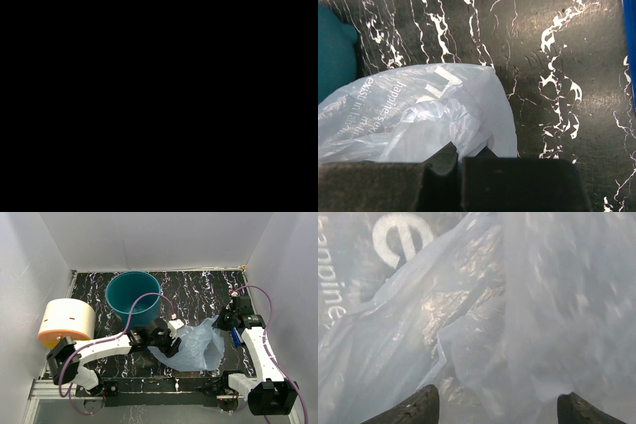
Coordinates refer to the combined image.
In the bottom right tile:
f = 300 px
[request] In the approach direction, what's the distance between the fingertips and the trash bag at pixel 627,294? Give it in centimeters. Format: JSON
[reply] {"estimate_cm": 6.1}
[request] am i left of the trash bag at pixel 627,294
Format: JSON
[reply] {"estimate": true}
